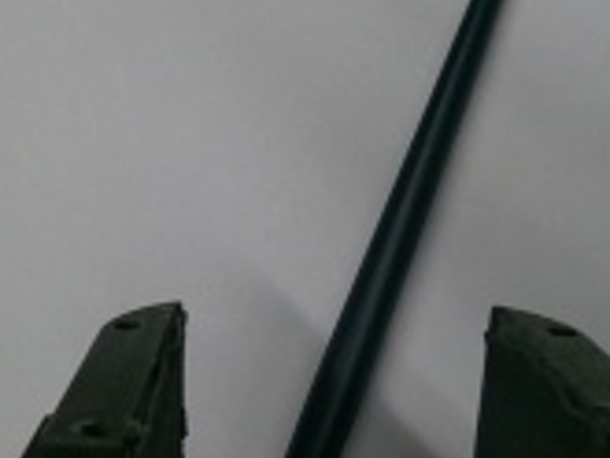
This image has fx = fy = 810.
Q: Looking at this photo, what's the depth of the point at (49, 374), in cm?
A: 13.5
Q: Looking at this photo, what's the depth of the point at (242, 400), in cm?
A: 12.8
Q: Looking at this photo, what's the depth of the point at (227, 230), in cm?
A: 14.1
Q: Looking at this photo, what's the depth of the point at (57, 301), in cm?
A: 14.1
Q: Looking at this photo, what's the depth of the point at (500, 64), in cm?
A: 14.5
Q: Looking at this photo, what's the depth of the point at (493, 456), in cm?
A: 9.1
